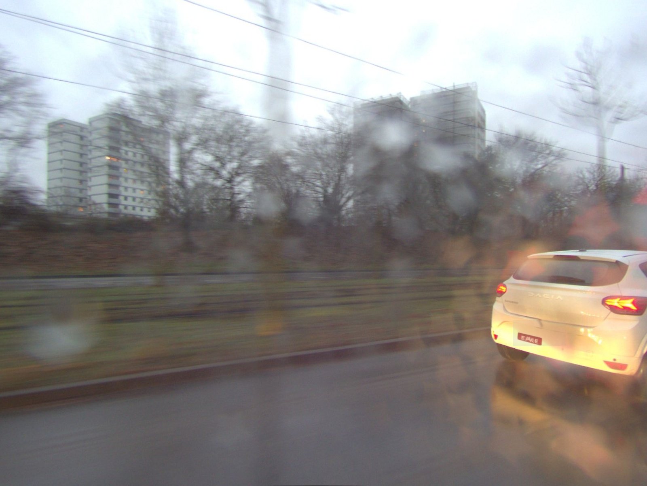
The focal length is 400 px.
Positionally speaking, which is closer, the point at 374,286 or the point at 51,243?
the point at 374,286

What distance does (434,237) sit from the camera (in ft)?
139

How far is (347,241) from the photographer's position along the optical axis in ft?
115

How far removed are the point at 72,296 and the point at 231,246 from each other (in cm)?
1814

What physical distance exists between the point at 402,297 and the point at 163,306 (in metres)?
5.63

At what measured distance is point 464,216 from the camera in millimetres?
48585

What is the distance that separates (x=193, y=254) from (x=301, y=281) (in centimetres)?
1284

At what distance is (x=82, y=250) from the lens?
72.9 ft

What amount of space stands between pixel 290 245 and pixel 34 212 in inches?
656

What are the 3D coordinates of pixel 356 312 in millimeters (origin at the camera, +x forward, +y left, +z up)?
(8024, -659, -1345)

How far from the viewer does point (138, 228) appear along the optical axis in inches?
1066

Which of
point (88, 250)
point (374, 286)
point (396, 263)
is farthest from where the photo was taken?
point (396, 263)

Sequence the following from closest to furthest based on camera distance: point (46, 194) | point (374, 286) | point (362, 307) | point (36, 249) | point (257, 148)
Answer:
point (257, 148), point (362, 307), point (374, 286), point (36, 249), point (46, 194)

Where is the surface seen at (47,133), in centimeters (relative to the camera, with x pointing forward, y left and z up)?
(2145, 1494, 567)

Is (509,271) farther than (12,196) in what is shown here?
No

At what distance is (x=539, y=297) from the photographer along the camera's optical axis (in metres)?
4.04

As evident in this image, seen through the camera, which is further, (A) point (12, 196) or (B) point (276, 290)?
(A) point (12, 196)

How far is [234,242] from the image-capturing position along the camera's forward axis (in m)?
28.6

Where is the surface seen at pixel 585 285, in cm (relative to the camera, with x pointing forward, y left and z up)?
(388, -254, -40)

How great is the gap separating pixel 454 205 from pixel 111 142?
30.5 meters

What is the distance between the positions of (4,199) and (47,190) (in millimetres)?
2214

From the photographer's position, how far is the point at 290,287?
12.2m

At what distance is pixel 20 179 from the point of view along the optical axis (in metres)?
24.2
